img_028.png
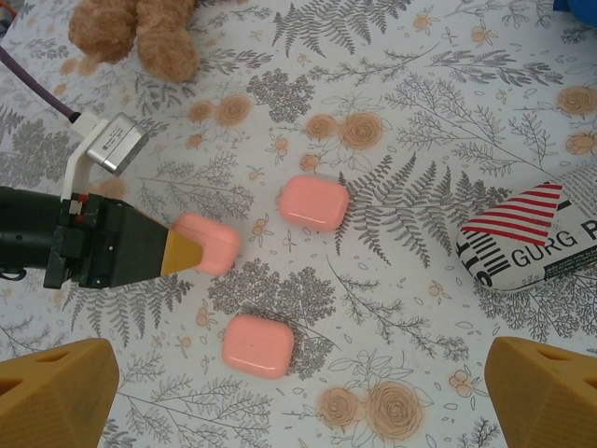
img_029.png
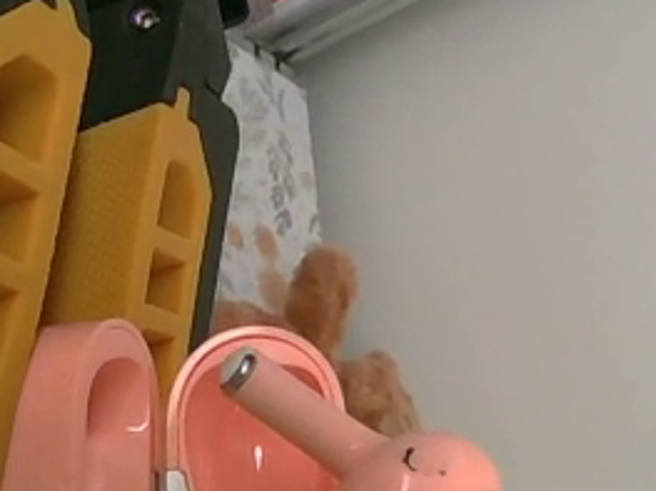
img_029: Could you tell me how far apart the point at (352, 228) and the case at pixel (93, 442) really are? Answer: 774mm
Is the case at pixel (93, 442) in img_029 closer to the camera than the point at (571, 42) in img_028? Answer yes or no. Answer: yes
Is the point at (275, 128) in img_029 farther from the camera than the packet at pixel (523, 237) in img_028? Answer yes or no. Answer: yes
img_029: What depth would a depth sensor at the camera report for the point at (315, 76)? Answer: 971mm
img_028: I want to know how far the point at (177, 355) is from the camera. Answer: 333mm
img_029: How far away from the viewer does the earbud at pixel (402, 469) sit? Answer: 101mm
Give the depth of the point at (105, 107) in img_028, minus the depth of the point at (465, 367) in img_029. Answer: -305mm
